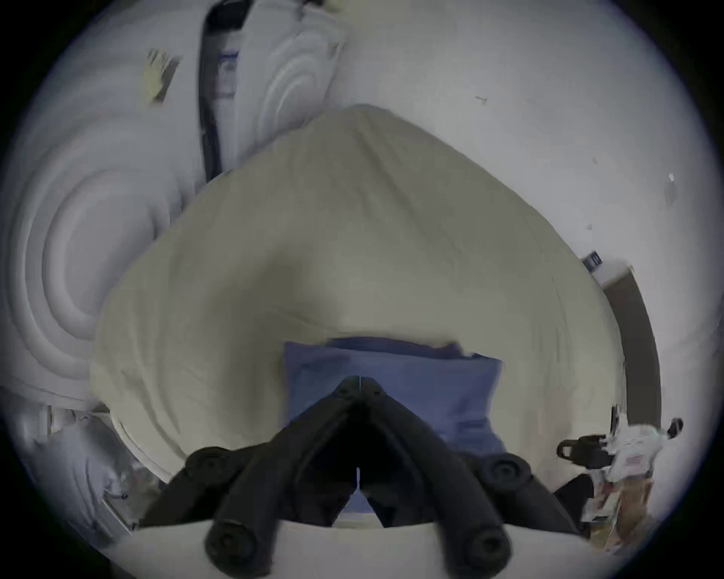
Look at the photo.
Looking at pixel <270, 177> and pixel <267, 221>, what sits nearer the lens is pixel <267, 221>.
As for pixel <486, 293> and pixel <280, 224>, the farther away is pixel <486, 293>.
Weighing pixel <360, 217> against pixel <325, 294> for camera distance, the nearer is pixel <325, 294>.
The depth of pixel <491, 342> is 305 mm.
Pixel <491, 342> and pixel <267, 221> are 402 mm apart.
